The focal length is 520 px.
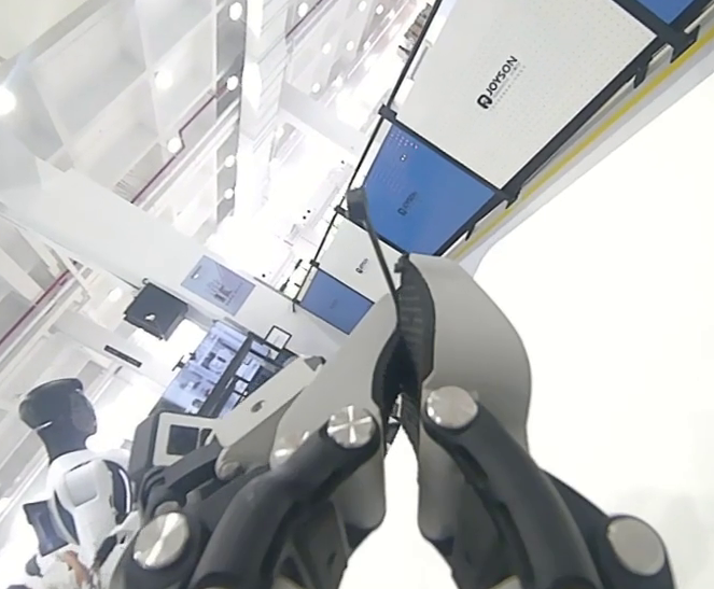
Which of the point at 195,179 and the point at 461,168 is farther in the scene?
the point at 195,179

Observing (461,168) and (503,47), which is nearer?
(503,47)

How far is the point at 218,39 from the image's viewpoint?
650.6 centimetres

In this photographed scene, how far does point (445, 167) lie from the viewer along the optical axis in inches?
126.94

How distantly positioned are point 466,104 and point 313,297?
290.8 centimetres

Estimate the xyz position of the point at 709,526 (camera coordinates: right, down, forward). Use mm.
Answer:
(153, 100, 193)

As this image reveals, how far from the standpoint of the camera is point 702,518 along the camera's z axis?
0.198 metres

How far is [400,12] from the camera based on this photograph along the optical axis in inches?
264.99

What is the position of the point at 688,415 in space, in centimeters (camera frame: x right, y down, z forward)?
(17.5, 6.2, 23.5)

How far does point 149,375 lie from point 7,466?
2.503 m

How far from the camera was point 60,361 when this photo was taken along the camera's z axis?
6291 mm

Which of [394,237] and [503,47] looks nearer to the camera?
[503,47]

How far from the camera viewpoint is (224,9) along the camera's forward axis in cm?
634.0

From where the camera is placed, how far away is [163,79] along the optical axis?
20.087ft

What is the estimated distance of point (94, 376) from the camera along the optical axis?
6273mm

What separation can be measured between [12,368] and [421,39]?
18.929ft

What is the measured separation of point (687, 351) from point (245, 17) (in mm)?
7356
